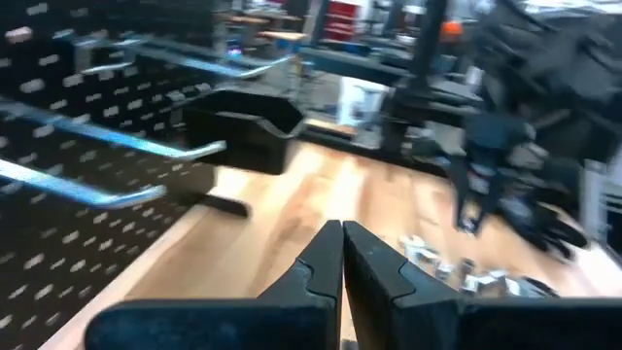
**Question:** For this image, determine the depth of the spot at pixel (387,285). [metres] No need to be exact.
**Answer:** Approximately 0.06 m

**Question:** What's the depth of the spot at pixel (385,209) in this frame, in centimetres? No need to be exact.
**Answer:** Approximately 50 cm

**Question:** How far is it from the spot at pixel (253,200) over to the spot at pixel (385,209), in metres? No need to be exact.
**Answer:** Approximately 0.21 m

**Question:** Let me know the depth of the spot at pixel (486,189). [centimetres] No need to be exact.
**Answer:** Approximately 37 cm

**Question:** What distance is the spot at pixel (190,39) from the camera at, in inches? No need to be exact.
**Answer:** Approximately 12 in

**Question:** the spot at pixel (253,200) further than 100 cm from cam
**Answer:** No

